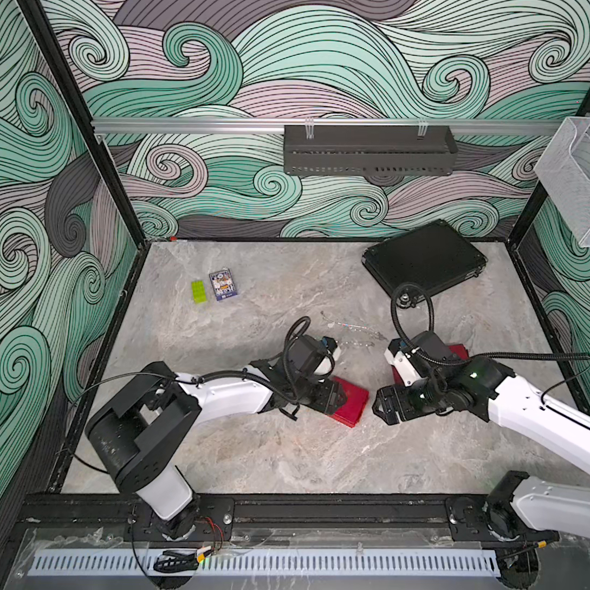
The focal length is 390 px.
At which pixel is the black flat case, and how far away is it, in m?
(412, 263), 1.123 m
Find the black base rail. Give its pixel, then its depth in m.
(278, 519), 0.760 m
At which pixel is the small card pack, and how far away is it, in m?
(223, 285), 1.104 m
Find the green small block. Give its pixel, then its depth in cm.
(198, 287), 109.6 cm
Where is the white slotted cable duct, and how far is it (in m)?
(360, 562), 0.710 m
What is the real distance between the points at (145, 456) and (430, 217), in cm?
103.4
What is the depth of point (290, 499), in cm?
77.6
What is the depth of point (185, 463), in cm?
81.7
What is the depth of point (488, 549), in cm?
72.2
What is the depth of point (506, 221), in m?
1.230
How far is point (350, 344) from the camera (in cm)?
100.2
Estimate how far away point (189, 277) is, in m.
1.140
